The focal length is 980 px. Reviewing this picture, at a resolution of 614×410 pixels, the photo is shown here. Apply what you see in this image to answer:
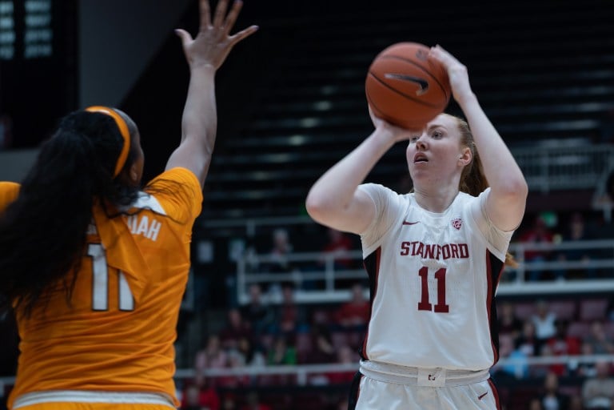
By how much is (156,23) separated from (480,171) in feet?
50.9

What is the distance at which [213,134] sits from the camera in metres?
3.65

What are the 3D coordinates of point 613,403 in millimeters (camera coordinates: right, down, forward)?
(3693, 2383, 11758)

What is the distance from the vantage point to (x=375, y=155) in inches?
143

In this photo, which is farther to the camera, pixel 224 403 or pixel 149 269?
pixel 224 403

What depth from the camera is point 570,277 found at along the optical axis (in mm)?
15695

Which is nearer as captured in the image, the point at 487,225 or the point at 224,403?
the point at 487,225

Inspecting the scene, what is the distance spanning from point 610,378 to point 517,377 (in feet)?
3.67

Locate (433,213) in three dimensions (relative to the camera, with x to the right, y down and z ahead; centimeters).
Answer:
(55, 4, 425)

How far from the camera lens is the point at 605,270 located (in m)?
15.4

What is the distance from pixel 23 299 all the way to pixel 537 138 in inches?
697

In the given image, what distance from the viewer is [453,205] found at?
4.27 m

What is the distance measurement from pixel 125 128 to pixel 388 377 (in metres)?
1.67

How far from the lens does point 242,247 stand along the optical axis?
16.5 meters

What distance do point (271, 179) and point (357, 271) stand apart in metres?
4.90

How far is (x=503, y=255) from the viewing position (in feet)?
13.6

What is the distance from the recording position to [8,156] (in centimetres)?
1667

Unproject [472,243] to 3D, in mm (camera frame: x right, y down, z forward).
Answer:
(698, 160, 4125)

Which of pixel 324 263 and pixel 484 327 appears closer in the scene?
pixel 484 327

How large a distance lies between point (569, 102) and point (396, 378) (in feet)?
57.2

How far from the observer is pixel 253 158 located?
67.9 ft

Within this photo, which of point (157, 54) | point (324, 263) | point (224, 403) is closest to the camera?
point (224, 403)

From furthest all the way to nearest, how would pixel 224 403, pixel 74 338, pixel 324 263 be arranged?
pixel 324 263 > pixel 224 403 > pixel 74 338
